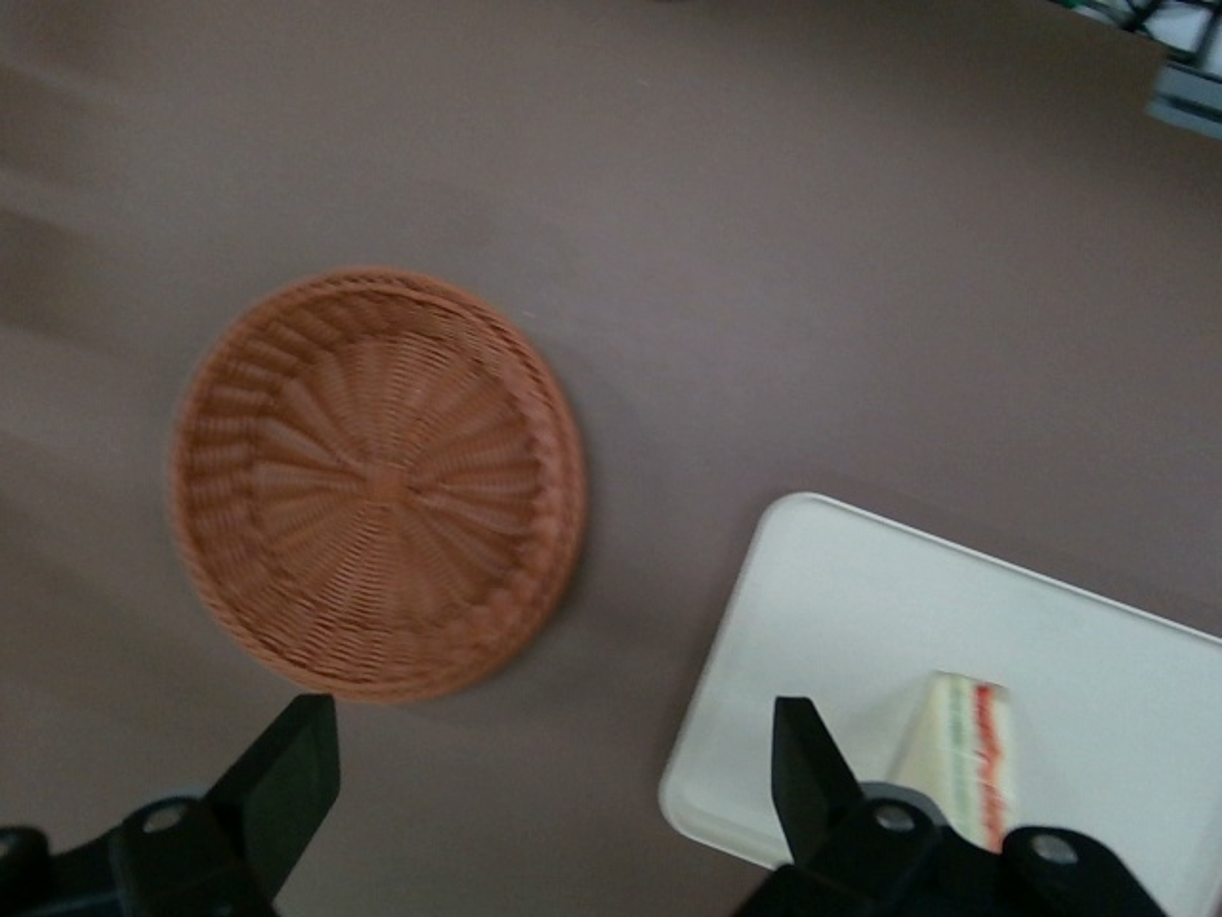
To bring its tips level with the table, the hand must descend thirty-seven centimetres.
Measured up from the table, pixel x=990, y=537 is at zero centimetres.
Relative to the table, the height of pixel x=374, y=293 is five centimetres.
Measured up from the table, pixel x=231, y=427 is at three centimetres.
